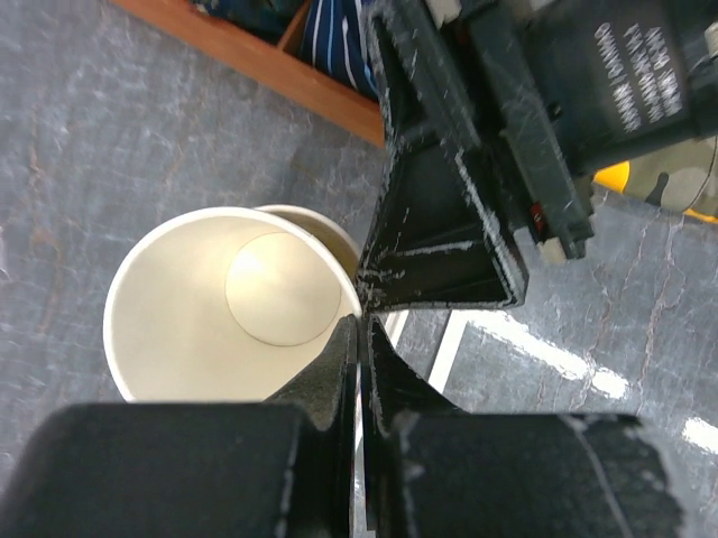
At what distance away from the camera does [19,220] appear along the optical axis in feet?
1.001

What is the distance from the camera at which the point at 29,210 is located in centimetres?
30.6

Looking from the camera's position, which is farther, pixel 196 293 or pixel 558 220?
pixel 196 293

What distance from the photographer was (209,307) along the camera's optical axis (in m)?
0.192

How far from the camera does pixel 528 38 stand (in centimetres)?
12.7

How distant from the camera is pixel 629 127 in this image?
0.406 ft

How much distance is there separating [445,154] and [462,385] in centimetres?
21.6

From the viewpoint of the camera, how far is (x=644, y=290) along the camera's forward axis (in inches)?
12.40

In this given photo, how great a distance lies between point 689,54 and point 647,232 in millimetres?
246

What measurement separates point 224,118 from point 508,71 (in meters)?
0.249

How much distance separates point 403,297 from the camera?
178mm

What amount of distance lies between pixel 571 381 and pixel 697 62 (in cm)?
24.6

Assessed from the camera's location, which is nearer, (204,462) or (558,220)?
(204,462)

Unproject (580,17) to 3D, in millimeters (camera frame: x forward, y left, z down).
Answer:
(119, -59, -69)

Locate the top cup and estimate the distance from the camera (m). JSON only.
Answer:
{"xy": [202, 314], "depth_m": 0.189}

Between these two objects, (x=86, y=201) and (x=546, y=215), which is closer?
(x=546, y=215)

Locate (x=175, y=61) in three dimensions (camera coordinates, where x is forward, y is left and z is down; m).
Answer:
(0.318, 0.138, -0.153)

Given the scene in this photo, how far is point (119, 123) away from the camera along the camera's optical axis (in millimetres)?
313
